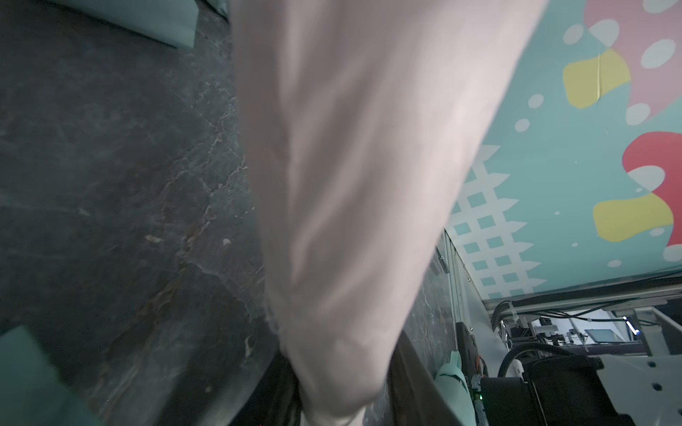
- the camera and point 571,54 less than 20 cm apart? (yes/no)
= no
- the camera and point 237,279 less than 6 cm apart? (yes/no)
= no
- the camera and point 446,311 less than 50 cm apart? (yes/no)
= yes
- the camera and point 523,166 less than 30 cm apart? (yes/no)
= no
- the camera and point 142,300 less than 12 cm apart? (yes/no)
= yes
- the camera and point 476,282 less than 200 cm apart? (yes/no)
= yes
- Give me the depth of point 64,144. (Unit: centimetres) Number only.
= 8.2
